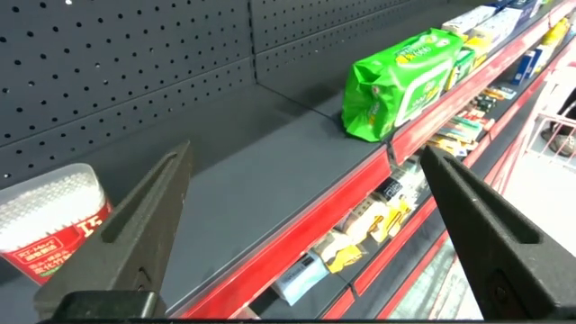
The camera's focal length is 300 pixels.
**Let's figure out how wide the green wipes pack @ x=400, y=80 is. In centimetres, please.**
10.7 cm.

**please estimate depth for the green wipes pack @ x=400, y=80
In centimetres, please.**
37.0 cm.

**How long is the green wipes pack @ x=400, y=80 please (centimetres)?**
21.9 cm.

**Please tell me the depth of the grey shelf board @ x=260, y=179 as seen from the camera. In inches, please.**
14.9 in.

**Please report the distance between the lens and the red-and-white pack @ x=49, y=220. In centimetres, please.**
26.5 cm.

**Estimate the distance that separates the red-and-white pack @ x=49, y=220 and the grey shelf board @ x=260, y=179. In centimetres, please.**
21.5 cm.

